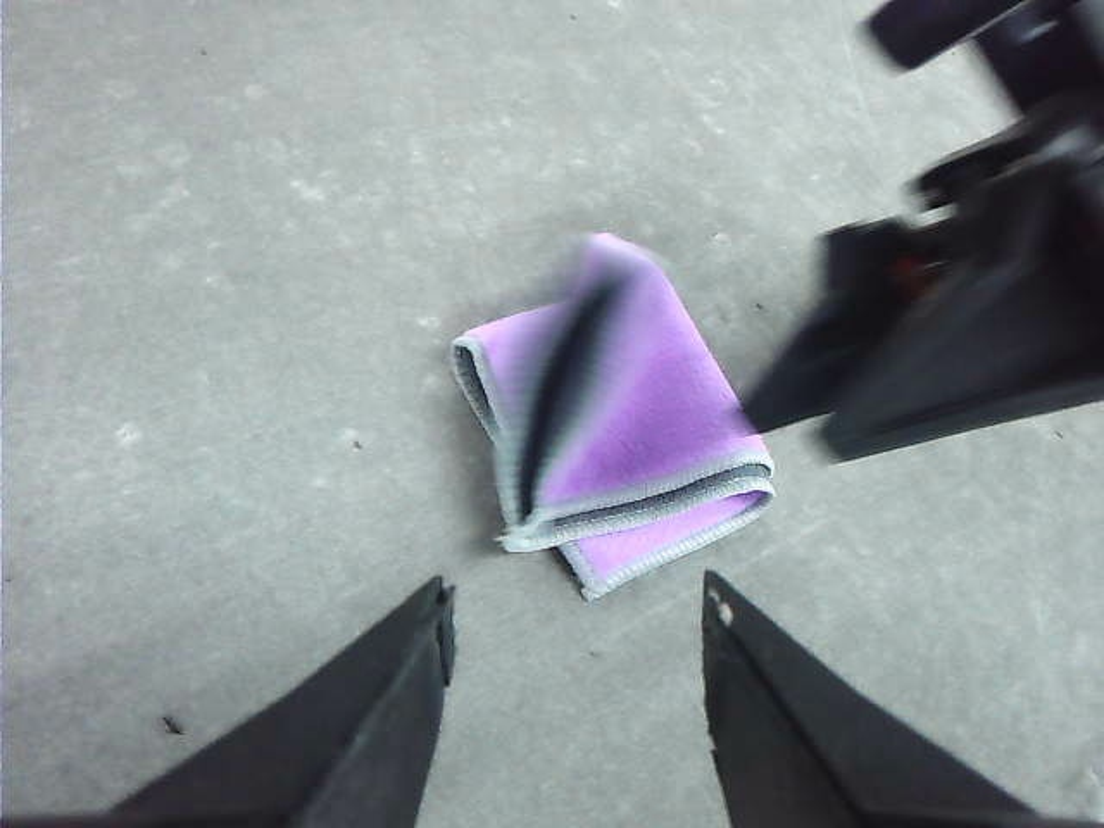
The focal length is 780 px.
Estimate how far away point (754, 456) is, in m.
0.318
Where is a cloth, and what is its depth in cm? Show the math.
Location: (630, 461)
Endpoints: (527, 311), (671, 560)
Apparent span = √((671 − 527)² + (560 − 311)²) = 288 px
True span ≈ 12.6 cm
Distance = focal length × true span / apparent span = 780 × 12.6 / 288 = 34.1 cm
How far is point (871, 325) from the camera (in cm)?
22.7
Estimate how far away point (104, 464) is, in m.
0.284
